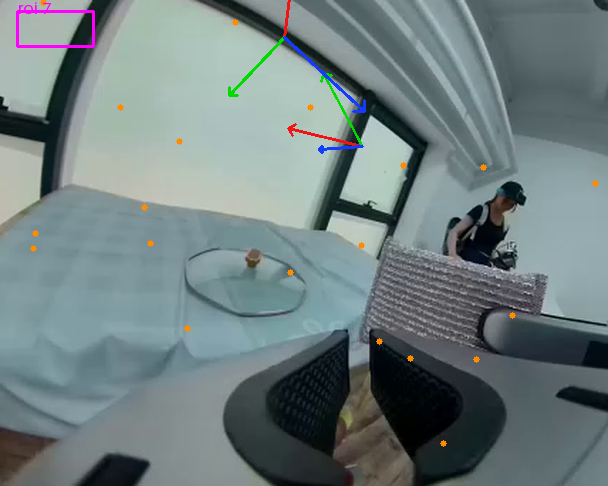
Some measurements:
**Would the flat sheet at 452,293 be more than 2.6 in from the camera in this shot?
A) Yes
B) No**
A

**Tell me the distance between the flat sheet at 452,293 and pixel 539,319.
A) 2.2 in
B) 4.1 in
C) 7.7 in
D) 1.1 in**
A

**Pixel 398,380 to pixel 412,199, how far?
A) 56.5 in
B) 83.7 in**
B

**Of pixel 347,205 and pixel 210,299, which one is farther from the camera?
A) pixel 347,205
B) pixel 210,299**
A

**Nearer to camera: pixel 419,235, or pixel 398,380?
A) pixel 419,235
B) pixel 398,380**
B

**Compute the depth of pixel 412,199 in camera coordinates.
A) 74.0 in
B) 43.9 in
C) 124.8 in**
A

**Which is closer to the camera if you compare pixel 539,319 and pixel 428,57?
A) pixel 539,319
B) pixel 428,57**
A

